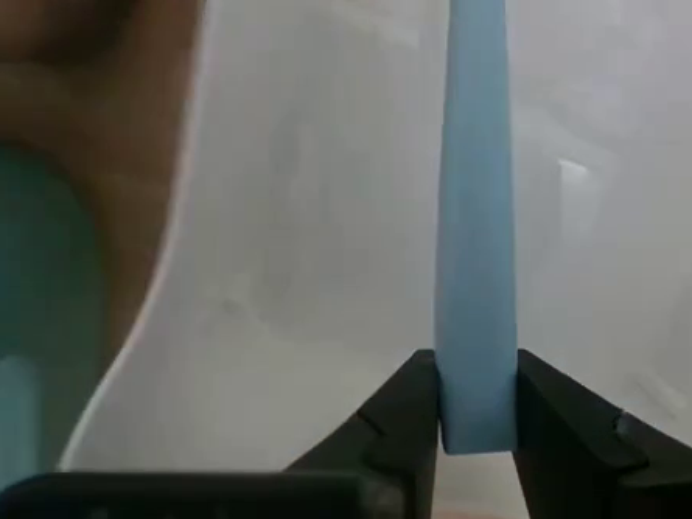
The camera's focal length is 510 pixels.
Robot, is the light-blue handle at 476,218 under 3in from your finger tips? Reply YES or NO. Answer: YES
